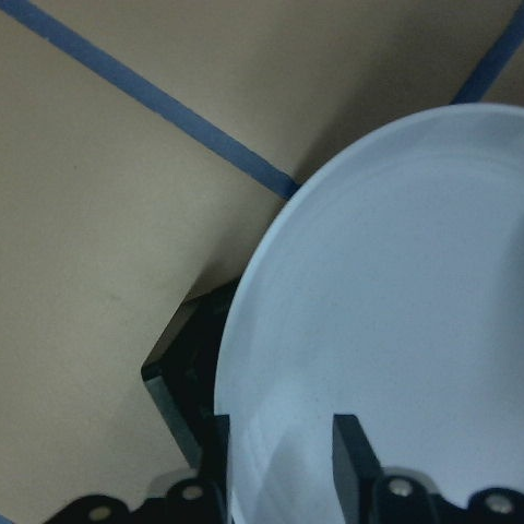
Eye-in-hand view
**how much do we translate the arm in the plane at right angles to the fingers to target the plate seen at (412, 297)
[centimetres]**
5.2 to the right, 4.1 up

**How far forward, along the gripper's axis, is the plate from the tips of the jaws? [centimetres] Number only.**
3.7

